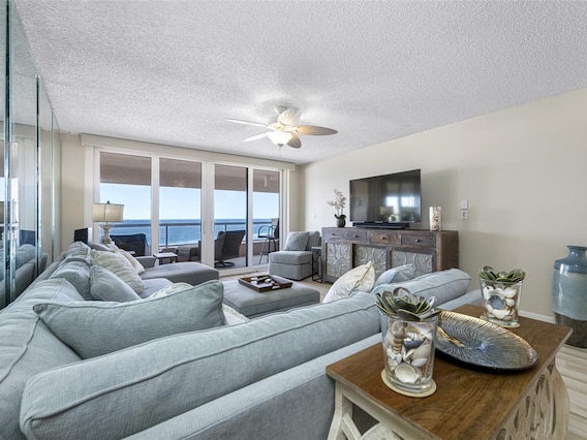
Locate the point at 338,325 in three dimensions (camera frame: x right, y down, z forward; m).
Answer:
(0.16, 0.38, 0.95)

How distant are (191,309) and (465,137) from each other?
3.72 meters

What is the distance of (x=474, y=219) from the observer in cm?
323

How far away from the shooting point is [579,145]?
8.10 ft

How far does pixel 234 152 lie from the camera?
4982 millimetres

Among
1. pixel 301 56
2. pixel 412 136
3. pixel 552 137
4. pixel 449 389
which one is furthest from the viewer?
pixel 412 136

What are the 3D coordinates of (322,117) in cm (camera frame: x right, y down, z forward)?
(36, -123, 320)

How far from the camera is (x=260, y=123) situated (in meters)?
3.15

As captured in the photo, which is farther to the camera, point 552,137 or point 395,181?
point 395,181

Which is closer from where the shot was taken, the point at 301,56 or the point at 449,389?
the point at 449,389

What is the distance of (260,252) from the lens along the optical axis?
19.4ft

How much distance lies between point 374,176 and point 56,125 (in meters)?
4.48

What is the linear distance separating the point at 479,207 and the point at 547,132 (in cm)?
96

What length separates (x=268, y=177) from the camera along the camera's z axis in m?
5.88

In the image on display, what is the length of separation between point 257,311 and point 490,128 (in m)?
3.30

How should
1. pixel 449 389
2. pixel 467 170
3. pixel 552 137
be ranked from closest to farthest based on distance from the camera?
pixel 449 389, pixel 552 137, pixel 467 170

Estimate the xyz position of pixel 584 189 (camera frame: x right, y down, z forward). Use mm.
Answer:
(2730, -285, 2442)

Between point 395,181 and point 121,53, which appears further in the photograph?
point 395,181

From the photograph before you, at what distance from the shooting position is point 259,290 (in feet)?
8.01

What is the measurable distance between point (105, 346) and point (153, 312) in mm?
149

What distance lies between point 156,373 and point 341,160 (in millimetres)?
4878

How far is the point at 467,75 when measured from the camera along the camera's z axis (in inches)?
88.3

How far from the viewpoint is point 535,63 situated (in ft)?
6.73
